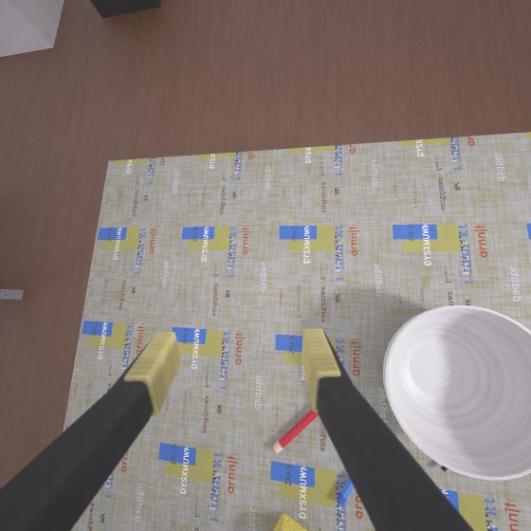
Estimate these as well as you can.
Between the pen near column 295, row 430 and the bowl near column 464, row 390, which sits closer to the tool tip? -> the pen
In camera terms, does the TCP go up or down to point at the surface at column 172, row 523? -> down
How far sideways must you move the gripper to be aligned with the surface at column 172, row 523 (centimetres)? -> 12.5 cm left
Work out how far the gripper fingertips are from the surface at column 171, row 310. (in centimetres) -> roughly 32.3 cm
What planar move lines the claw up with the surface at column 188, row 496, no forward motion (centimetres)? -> 10.2 cm left / 36.8 cm down
